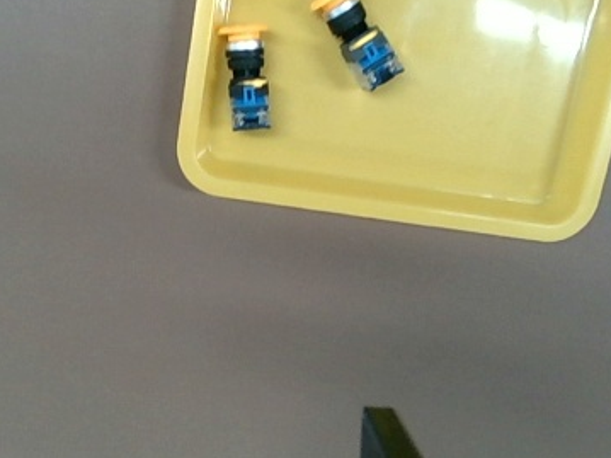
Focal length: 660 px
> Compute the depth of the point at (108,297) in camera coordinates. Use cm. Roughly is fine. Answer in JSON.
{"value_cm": 54}
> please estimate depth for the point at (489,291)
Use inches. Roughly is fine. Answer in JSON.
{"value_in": 23}
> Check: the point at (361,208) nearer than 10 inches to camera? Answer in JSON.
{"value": false}
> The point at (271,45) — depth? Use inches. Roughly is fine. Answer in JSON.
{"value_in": 20}
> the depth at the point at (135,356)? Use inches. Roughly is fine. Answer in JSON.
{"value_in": 22}
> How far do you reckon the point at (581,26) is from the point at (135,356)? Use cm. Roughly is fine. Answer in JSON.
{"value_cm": 45}
